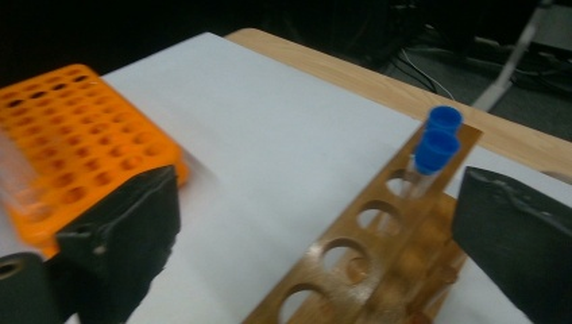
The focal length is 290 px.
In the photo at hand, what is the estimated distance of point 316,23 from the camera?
4.885 ft

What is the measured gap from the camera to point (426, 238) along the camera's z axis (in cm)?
21.9

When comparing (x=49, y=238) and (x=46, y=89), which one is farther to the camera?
(x=46, y=89)

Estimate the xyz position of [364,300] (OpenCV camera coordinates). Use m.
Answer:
(0.034, 0.059, 0.124)

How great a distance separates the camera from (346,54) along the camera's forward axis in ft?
5.03

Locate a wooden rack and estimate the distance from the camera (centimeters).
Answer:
(367, 236), 14.4 centimeters

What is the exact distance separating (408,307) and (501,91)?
5.206 ft

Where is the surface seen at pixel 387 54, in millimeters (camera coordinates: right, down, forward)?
(566, -591, 1616)

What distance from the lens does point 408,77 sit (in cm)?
156.8

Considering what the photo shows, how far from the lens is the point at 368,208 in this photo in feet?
0.53

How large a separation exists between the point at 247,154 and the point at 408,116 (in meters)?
0.19

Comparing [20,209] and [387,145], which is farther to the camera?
[387,145]

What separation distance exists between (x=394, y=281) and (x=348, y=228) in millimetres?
80

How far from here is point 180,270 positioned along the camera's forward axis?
22.6cm

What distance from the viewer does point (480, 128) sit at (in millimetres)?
354

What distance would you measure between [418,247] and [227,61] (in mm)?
377

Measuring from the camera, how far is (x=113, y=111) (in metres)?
0.30
